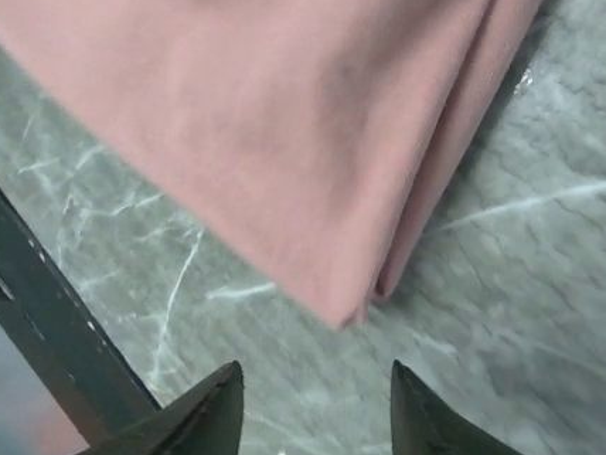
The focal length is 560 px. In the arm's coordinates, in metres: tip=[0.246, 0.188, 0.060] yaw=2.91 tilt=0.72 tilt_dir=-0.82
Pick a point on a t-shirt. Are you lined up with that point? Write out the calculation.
T-shirt: at (252, 99)
Where the gripper would land if lowered straight down: (408, 305)
Error right in the picture: about -0.044 m
Error up in the picture: about 0.063 m
Picture right, in the arm's axes = (cos(yaw), sin(yaw)) = (cos(2.91), sin(2.91)) = (-0.973, 0.230)
Picture up, in the arm's axes = (-sin(yaw), cos(yaw)) = (-0.230, -0.973)
Move = error right * picture right + error up * picture up = -0.044 * (-0.973, 0.230) + 0.063 * (-0.230, -0.973) = (0.028, -0.071) m
Goal = tip + move = (0.246, 0.188) + (0.028, -0.071) = (0.274, 0.117) m
Length of the move = sqrt(0.028^2 + (-0.071)^2) = 0.076 m
Lined up (within 0.02 m)? 0.076 >= 0.02, so no
